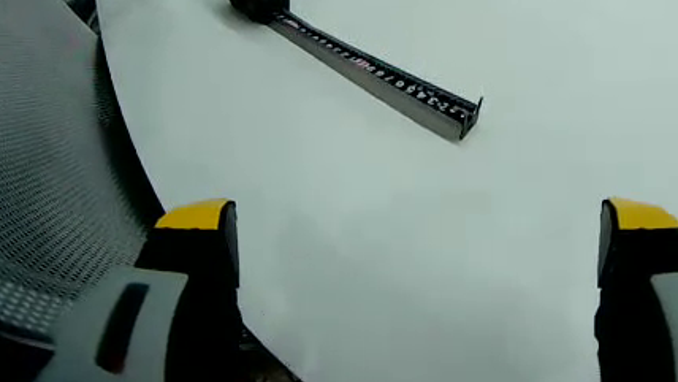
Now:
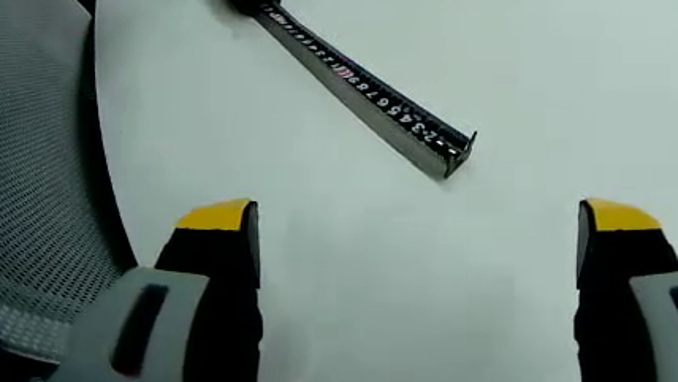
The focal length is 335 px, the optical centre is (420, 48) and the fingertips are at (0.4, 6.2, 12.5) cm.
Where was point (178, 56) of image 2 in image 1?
[198, 63]
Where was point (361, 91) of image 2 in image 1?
[379, 76]
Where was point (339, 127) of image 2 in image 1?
[360, 111]
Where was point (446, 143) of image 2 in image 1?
[459, 110]
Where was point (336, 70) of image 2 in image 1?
[354, 62]
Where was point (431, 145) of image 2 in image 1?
[446, 113]
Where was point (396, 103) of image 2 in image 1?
[411, 84]
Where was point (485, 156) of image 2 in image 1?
[493, 119]
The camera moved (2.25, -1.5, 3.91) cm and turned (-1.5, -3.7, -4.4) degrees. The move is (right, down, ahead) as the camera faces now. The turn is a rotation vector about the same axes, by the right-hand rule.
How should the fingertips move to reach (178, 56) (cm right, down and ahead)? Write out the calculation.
In image 1: (198, 63)
Lens distortion: too large to triangulate
Estimated depth ~ 24.1 cm
Right of the camera ~ -21.6 cm
Down from the camera ~ 0.7 cm
Offset = (right, down, depth) - fingertips = (-21.6, 0.7, 24.1) - (0.4, 6.2, 12.5) = (-22.0, -5.5, 11.6) cm
Between the fingers? no
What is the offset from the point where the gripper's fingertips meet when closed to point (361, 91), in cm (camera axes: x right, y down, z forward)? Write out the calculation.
In image 1: (379, 76)
Lens distortion: small
Without the rotation = (379, 76) rotated by (1.5, 3.7, 4.4) degrees = (399, 65)
Disparity in x = 399 - 361 = 38 px
Pixels from centre = 399 - 420 = -21 px
Depth = (focal length * move right - pixels from centre * move ahead) / disparity = (335 * 2.25 - (-21) * 3.91) / 38 = (753.75 - (-82.11)) / 38 = 835.86 / 38 = 22.0 cm
Right of the camera = (x - centre x) * depth / focal length = (361 - 420) * 22.0 / 335 = -3.9 cm
Down from the camera = (y - centre y) * depth / focal length = (91 - 48) * 22.0 / 335 = 2.8 cm
Offset = (right, down, depth) - fingertips = (-3.9, 2.8, 22.0) - (0.4, 6.2, 12.5) = (-4.3, -3.4, 9.5) cm
Between the fingers? no
